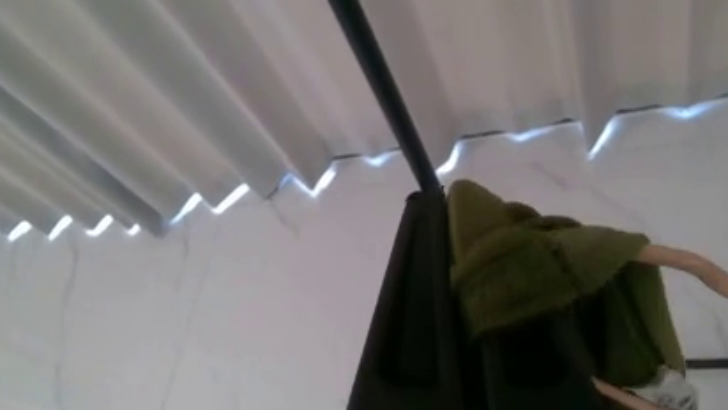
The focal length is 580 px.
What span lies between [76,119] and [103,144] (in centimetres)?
9.8

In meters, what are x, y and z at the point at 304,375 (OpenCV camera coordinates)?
(-0.138, 0.414, 1.382)

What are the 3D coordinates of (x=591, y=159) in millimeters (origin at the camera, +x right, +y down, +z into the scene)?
(578, -114, 1412)

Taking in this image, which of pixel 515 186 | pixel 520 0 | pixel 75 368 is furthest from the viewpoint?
pixel 75 368

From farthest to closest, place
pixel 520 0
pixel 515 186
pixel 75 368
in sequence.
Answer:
pixel 75 368 → pixel 515 186 → pixel 520 0

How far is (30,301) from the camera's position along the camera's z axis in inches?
75.42

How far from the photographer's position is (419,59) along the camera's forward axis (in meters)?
1.364

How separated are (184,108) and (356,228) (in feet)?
1.780

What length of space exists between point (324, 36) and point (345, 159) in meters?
0.480

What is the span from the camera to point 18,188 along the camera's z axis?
1.892 metres

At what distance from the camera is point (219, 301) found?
1.614 metres

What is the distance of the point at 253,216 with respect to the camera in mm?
1754

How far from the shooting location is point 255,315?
1540 millimetres

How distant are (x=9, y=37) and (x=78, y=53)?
0.157 meters

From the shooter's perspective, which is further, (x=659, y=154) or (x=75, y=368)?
(x=75, y=368)

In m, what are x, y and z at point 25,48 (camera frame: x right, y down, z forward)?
(-0.809, -0.375, 1.432)

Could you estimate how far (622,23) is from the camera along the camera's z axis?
3.994 feet

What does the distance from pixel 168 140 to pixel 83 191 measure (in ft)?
1.196

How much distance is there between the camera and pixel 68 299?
1851 mm

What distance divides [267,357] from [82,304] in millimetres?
732

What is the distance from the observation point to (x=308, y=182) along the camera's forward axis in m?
1.702

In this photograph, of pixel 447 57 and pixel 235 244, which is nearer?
pixel 447 57

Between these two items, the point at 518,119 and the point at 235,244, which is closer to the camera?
the point at 518,119
